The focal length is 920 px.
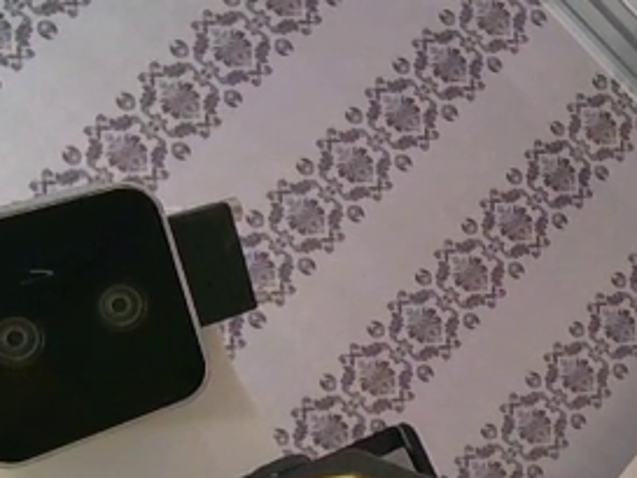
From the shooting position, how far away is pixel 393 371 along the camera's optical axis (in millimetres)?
770

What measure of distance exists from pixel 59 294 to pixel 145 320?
1.6cm

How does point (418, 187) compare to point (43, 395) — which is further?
point (418, 187)

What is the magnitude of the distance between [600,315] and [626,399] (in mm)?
80

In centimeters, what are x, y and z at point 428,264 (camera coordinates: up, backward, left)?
(-2.2, -78.1, -9.4)

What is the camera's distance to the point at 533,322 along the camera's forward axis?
78.5 cm

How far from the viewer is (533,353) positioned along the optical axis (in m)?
0.782

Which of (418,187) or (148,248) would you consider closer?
(148,248)

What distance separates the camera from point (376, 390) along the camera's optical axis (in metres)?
0.768

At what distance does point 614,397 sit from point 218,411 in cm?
67.3

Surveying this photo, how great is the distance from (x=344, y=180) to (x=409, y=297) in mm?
112

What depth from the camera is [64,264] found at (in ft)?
0.570

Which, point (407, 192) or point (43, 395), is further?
point (407, 192)

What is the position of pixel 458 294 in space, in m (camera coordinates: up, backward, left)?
(-0.048, -0.781, -0.121)

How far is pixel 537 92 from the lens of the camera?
2.632 feet

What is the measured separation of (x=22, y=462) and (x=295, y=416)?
0.602 meters

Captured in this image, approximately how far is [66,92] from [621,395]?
52.7 cm

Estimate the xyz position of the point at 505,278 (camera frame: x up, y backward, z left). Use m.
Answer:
(-0.034, -0.786, -0.162)

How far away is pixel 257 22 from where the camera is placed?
786 millimetres

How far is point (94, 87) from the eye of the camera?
0.770m

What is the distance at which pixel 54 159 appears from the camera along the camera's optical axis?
0.763m
